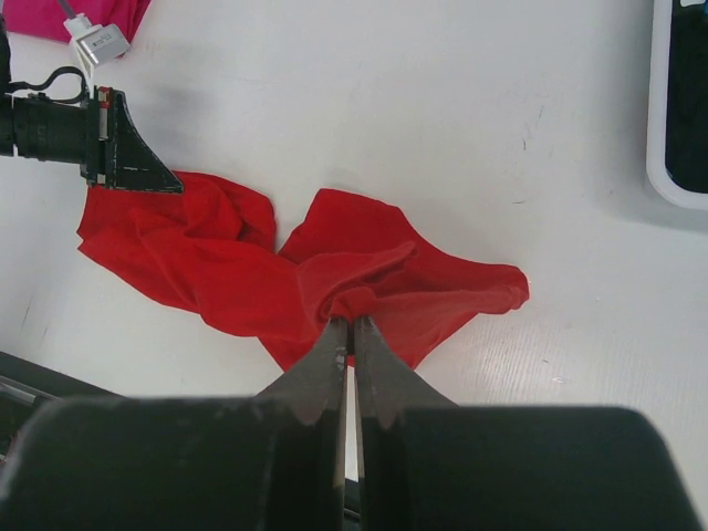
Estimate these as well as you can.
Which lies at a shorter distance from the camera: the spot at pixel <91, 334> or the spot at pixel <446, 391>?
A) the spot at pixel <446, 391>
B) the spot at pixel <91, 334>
A) the spot at pixel <446, 391>
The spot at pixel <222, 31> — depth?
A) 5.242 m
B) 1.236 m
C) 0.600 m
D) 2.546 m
C) 0.600 m
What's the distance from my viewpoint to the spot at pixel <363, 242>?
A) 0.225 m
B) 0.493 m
B) 0.493 m
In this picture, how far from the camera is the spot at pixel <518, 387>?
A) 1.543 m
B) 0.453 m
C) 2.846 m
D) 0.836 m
B) 0.453 m
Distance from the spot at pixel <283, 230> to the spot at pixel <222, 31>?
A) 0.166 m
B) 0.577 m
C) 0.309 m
C) 0.309 m
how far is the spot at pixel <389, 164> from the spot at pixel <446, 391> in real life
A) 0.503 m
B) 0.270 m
B) 0.270 m
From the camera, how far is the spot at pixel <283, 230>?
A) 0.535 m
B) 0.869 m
A) 0.535 m
